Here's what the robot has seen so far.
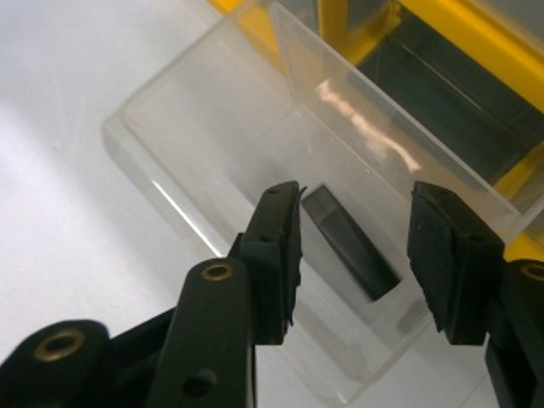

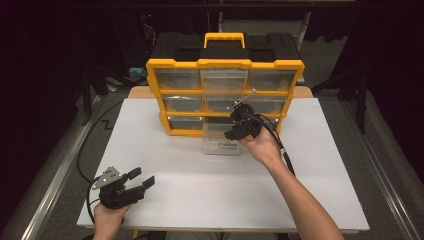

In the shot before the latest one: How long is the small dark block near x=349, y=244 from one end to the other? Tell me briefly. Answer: Looks like 0.061 meters.
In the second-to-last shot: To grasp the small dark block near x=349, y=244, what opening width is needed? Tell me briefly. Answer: Best guess: 0.017 meters.
